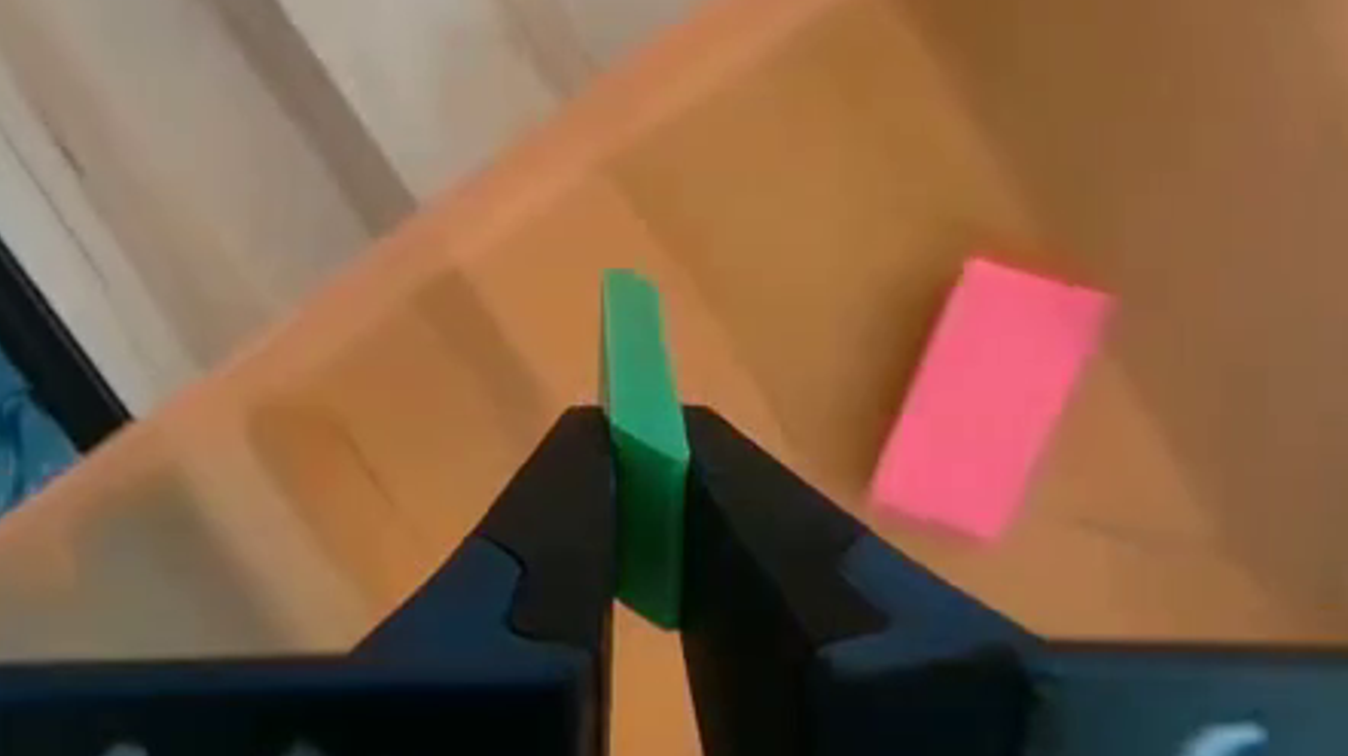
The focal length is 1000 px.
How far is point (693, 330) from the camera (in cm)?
17.7
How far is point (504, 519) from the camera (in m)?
0.079
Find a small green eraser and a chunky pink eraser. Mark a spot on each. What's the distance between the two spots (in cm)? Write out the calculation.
Small green eraser: pixel (654, 568), depth ≈ 9.4 cm
Chunky pink eraser: pixel (1014, 339), depth ≈ 15.4 cm
Gap across the image ≈ 6.5 cm
Depth gap = 15.4 - 9.4 = 6.0 cm
Straight-line distance = √(gap across the image² + depth gap²) = √(6.5² + 6.0²) = 8.8 cm
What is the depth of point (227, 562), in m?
0.235
